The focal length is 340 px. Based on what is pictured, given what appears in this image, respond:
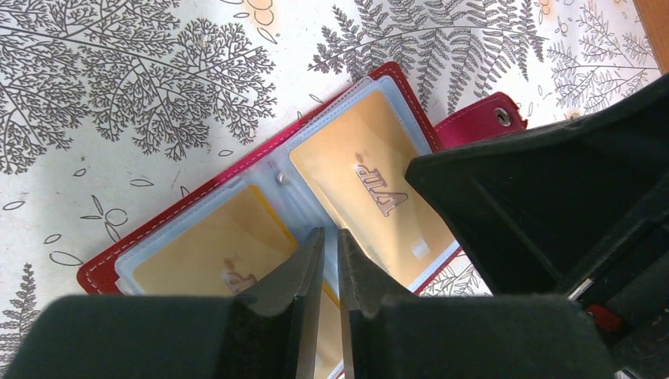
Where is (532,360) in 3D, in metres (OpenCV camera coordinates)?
(0.018, 0.015, 0.030)

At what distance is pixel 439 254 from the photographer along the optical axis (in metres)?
0.173

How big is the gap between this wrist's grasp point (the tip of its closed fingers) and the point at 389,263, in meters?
0.033

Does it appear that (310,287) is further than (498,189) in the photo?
No

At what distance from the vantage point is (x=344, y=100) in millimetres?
153

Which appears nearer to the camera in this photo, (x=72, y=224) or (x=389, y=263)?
(x=72, y=224)

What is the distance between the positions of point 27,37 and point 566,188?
17.9cm

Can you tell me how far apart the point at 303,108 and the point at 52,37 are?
92mm

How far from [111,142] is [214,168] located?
0.121ft

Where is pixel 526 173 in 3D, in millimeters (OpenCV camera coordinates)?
(60, -6, 106)

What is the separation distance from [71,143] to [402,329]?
0.135m

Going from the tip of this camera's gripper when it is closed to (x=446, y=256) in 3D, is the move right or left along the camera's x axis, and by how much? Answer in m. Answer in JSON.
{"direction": "right", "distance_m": 0.060}

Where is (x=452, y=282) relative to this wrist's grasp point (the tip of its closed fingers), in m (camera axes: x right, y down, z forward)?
(0.066, 0.030, 0.037)

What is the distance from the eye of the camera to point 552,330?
0.104ft

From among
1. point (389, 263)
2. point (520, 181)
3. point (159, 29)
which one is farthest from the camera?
point (389, 263)

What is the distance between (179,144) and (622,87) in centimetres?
30.1

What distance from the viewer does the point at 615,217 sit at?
88 mm

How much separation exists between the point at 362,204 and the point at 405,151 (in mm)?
35

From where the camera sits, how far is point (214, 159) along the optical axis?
13.7cm

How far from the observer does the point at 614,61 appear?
9.55 inches

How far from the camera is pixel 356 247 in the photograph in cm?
11.9

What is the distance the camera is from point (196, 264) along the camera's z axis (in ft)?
0.409

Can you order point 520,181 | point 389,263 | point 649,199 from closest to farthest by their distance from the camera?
point 649,199 → point 520,181 → point 389,263

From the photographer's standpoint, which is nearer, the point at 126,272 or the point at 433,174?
the point at 126,272

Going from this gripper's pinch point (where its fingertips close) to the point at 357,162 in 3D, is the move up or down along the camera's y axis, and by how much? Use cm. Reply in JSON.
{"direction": "up", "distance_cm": 3.3}

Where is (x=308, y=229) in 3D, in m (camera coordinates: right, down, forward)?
(-0.012, 0.016, 0.146)

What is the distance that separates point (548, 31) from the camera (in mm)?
215
